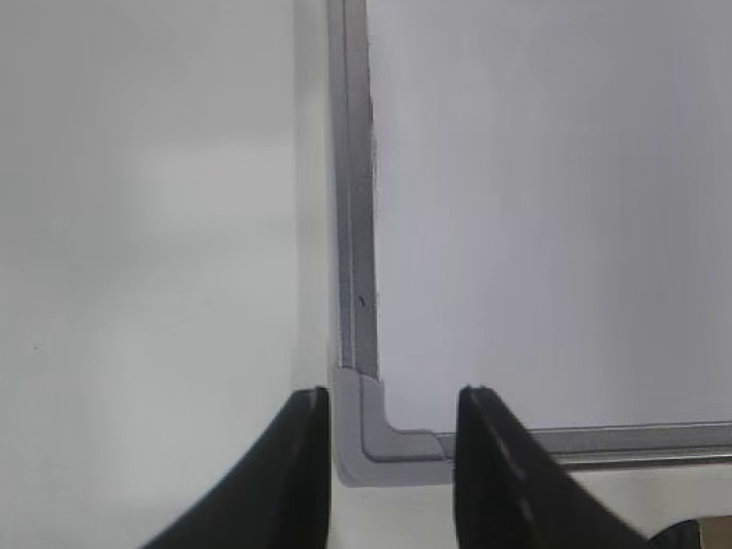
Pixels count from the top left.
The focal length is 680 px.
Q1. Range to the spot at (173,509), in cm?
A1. 29.0

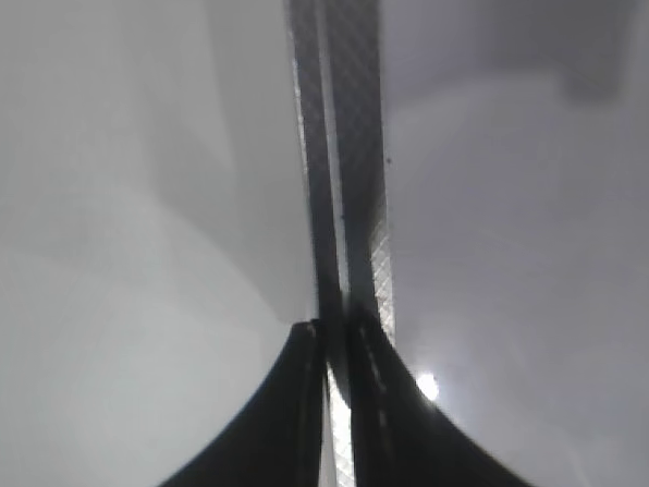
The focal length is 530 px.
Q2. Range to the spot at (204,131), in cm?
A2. 12.0

